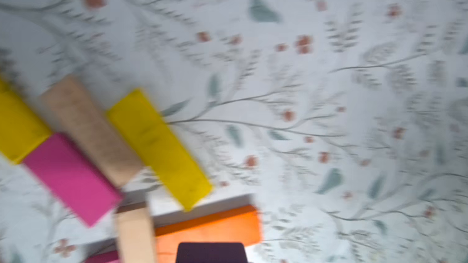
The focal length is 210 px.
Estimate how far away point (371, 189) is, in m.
0.220
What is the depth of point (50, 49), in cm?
14.1
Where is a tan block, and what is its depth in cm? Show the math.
Pixel: (97, 137)
Edge pixels: (77, 144), (107, 121)
Size in pixels = sqrt((107 - 77)^2 + (144 - 121)^2) = 38 px
Physical size ≈ 2.5 cm
Distance = focal length * physical size / size in pixels = 210 * 2.5 / 38 = 13.8 cm
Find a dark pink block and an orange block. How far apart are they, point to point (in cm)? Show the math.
Dark pink block: at (55, 162), depth ≈ 13.8 cm
Orange block: at (230, 226), depth ≈ 17.1 cm
Difference in the image plane ≈ 13.0 cm
Depth difference = 17.1 - 13.8 = 3.3 cm
Distance = sqrt(difference in the image plane^2 + depth difference^2) = sqrt(13.0^2 + 3.3^2) = 13.4 cm
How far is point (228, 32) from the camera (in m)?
0.168
